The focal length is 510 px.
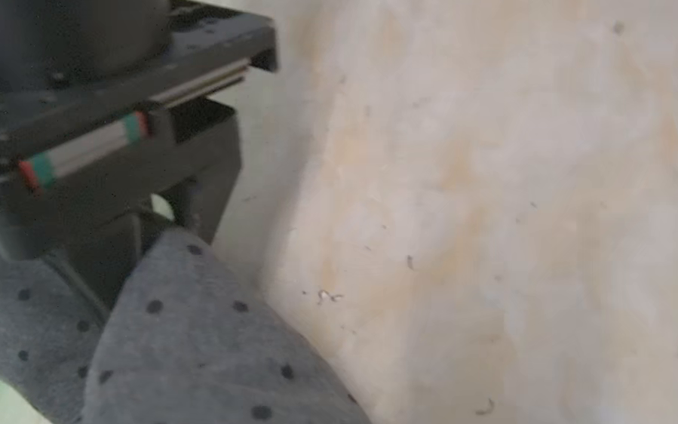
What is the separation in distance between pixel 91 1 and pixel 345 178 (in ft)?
0.337

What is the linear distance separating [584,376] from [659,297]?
0.022m

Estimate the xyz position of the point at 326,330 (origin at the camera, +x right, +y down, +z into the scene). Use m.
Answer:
(-0.004, 0.038, 0.167)

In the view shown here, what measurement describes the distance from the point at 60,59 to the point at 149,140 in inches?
1.01

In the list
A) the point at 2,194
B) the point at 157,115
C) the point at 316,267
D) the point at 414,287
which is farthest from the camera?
the point at 316,267

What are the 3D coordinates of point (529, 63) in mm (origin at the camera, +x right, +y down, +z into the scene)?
(57, -41, 166)

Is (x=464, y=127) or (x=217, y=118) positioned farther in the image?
(x=464, y=127)

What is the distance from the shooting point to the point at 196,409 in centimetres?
10.0

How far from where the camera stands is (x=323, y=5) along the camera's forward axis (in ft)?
0.826

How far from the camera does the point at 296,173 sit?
21.1 centimetres

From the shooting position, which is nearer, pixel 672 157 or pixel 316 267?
pixel 672 157

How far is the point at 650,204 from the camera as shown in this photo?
12.7 cm

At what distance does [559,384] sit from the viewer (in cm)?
12.0

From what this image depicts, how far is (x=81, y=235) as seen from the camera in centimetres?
12.0

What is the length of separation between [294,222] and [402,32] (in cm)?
8.1

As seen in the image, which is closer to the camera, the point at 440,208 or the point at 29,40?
the point at 29,40

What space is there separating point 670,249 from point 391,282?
0.071 m

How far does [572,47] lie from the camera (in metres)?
0.159

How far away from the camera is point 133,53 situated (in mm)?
124

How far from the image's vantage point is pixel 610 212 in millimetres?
131

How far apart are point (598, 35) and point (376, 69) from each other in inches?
3.08

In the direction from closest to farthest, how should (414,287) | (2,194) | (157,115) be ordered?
1. (2,194)
2. (157,115)
3. (414,287)

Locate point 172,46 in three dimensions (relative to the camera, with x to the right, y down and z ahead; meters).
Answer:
(-0.045, -0.040, 0.136)
